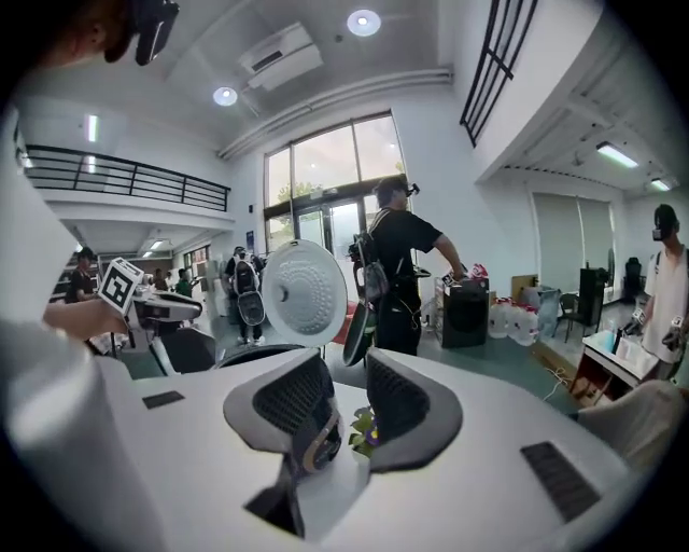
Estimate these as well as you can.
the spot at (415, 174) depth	8.5 feet.
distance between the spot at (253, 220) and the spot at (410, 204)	12.2 feet.
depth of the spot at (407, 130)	8.3 feet.
